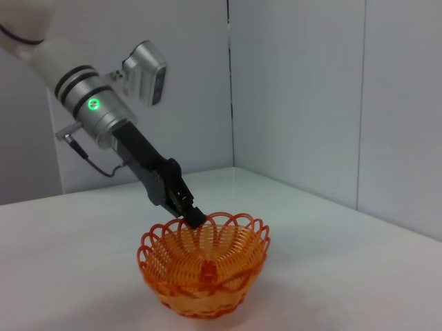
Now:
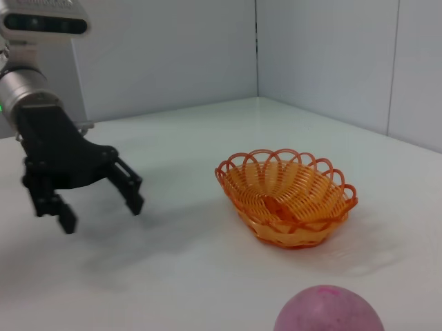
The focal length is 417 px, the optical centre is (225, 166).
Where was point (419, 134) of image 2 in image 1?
[385, 208]
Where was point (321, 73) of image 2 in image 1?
[291, 147]
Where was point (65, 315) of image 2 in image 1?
out of view
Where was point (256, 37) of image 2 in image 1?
[230, 111]
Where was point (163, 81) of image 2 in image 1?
hidden
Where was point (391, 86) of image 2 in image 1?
[357, 162]
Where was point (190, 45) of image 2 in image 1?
[166, 117]
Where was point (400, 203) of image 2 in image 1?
[368, 281]
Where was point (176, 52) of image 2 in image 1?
[153, 123]
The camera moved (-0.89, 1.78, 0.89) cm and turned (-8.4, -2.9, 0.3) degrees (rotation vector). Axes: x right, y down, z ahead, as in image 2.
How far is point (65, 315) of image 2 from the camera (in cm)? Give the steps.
In image 1: out of view, so can't triangulate
Estimated depth: about 32.0 cm
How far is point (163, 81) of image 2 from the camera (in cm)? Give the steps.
In image 1: hidden, so can't triangulate
Estimated depth: about 90.9 cm
